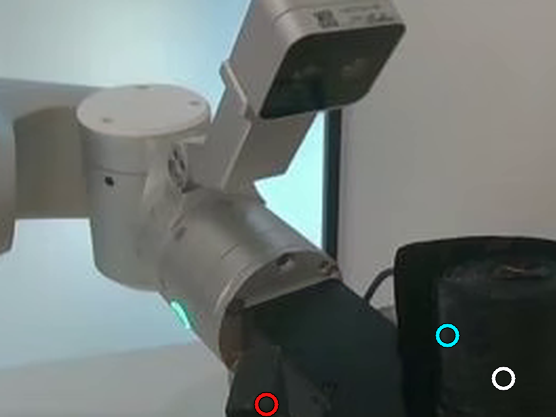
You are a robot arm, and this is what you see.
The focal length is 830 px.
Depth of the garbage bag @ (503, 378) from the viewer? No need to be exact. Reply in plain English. The depth at the garbage bag @ (503, 378) is 197mm.
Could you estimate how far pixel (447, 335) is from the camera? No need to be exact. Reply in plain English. The z-distance from the camera to pixel (447, 335) is 206mm.
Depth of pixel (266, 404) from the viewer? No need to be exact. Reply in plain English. The camera is separated from pixel (266, 404) by 157mm.
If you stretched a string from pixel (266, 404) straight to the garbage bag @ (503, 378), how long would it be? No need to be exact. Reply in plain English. Measured point to point, pixel (266, 404) and the garbage bag @ (503, 378) are 70mm apart.
